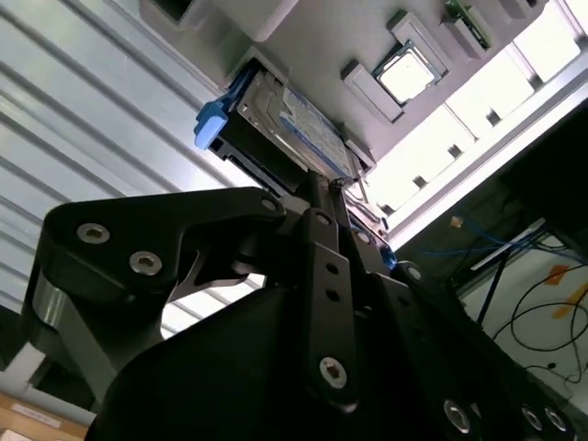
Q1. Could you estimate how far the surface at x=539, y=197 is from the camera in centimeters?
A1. Around 117.2 centimetres.

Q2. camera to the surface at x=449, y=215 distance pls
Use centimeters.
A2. Close to 130.9 centimetres.

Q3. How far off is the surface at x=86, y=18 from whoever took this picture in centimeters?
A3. It's 27.0 centimetres away.

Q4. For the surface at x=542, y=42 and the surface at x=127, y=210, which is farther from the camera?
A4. The surface at x=542, y=42 is further.

